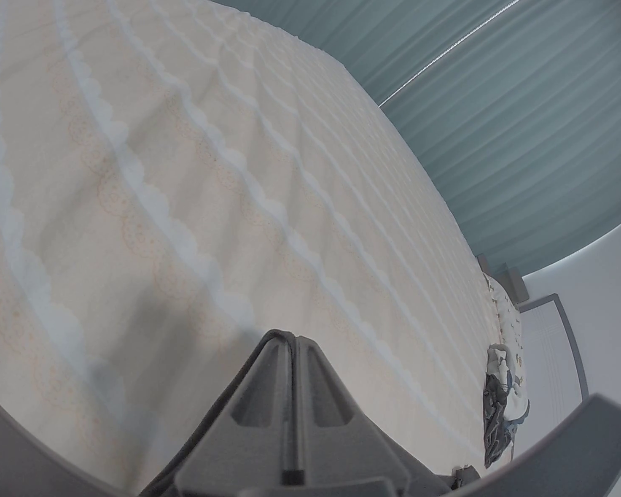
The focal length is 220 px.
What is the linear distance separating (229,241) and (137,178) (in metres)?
0.070

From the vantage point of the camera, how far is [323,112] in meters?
0.352

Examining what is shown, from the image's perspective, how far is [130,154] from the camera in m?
0.103

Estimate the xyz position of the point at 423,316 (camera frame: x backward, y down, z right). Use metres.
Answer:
(-0.304, 0.102, 0.168)

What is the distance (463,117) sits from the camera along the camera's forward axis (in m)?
1.030

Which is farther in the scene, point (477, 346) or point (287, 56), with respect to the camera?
point (477, 346)

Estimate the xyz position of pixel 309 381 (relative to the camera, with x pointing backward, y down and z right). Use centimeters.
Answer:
(-6.8, 4.4, 0.0)

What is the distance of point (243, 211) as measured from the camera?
15.3 cm

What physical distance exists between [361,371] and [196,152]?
0.223m

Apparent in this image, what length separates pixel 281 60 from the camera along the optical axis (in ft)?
1.122

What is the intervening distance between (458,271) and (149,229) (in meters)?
0.766

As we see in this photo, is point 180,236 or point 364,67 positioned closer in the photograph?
point 180,236

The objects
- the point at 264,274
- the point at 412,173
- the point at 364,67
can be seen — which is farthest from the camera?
the point at 364,67

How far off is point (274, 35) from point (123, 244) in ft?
2.067

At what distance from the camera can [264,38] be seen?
348 mm

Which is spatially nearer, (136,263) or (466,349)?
(136,263)

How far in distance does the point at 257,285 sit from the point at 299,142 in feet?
0.609

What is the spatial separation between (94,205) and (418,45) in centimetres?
158.9

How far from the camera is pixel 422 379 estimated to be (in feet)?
0.797

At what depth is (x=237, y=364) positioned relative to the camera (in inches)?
4.38

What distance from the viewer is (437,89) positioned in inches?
39.45

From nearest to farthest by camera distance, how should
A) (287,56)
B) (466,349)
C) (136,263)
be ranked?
1. (136,263)
2. (287,56)
3. (466,349)

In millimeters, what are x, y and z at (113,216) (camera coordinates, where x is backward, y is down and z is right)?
(-89, -15, -105)
